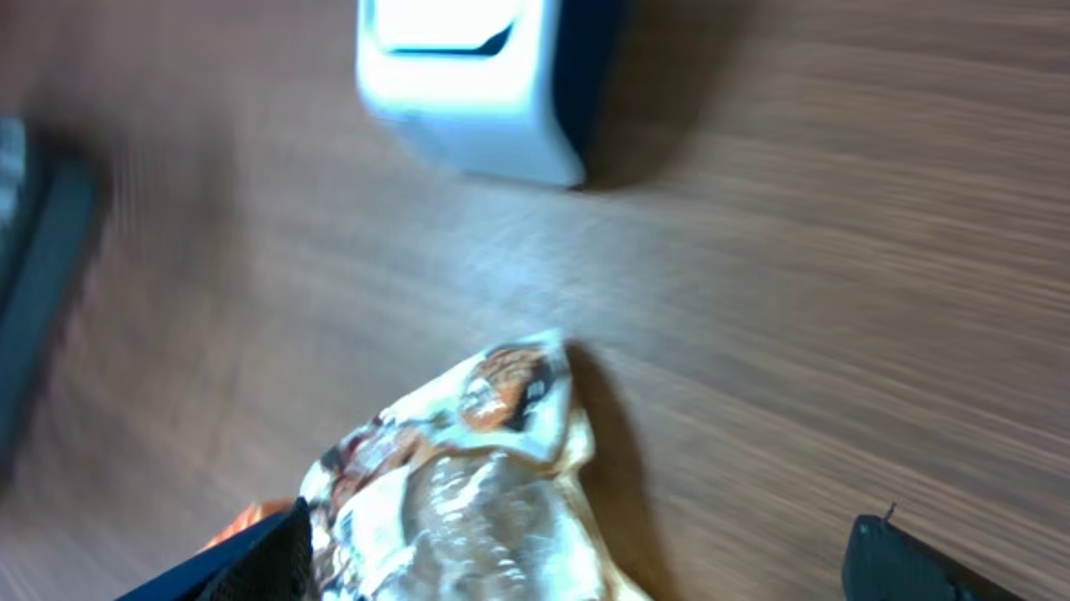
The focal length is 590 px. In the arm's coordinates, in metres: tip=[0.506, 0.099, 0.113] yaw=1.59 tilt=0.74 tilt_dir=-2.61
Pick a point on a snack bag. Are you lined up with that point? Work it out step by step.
Snack bag: pixel (463, 567)
Going straight down, the gripper lands at: (722, 490)
Offset right in the picture ≈ -0.091 m
Offset up in the picture ≈ -0.029 m
Picture right, in the arm's axes = (cos(yaw), sin(yaw)) = (cos(1.59), sin(1.59)) = (-0.019, 1.000)
Picture up, in the arm's axes = (-sin(yaw), cos(yaw)) = (-1.000, -0.019)
Move = offset right · picture right + offset up · picture up = -0.091 · (-0.019, 1.000) + (-0.029) · (-1.000, -0.019) = (0.031, -0.090) m
Target = tip + move = (0.506, 0.099) + (0.031, -0.090) = (0.537, 0.009) m
Length of the move = √(0.031² + (-0.090)²) = 0.095 m
Lined up (within 0.02 m)? 0.095 ≥ 0.02, so no
